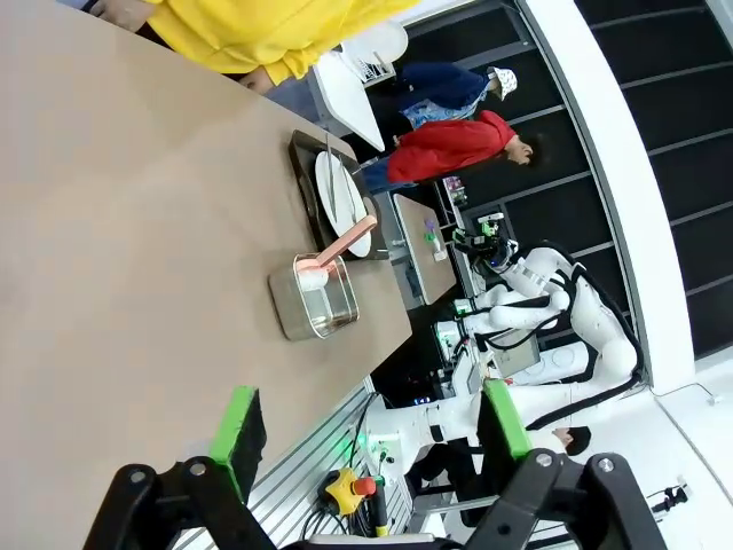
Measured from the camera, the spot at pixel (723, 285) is 3.35 metres away.
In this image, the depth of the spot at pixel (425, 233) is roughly 2.45 metres.
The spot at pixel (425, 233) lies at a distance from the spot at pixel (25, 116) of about 2.29 metres.
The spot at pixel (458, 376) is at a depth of 2.16 metres.
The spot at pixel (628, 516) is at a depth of 0.07 metres.
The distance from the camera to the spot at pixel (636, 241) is 3.65 metres.
